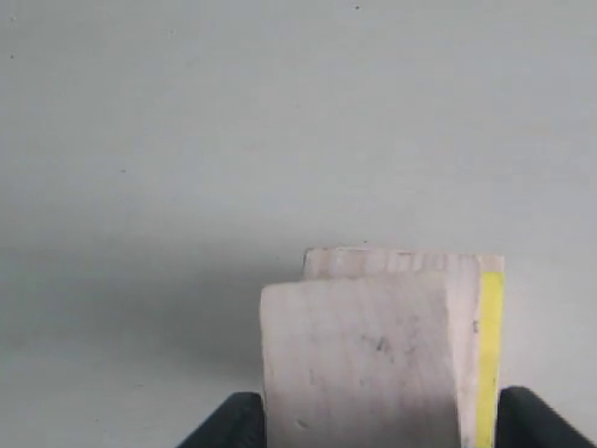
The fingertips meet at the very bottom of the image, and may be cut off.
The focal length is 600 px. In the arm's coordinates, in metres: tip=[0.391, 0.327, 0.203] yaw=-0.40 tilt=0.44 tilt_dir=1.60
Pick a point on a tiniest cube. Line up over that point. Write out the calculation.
Tiniest cube: pixel (358, 376)
Spot straight below the gripper: (382, 435)
Offset right in the image ≈ -0.004 m
Offset up in the image ≈ 0.012 m
Image right, in the arm's axes = (cos(yaw), sin(yaw)) = (cos(-0.40), sin(-0.40)) = (0.921, -0.389)
Image up, in the arm's axes = (-sin(yaw), cos(yaw)) = (0.389, 0.921)
Move = offset right × image right + offset up × image up = -0.004 × (0.921, -0.389) + 0.012 × (0.389, 0.921) = (0.001, 0.013) m
New position = tip + move = (0.391, 0.327) + (0.001, 0.013) = (0.392, 0.340) m
Length of the move = √(0.001² + 0.013²) = 0.013 m
Lined up before moving (within 0.02 m)? 0.013 < 0.02, so yes
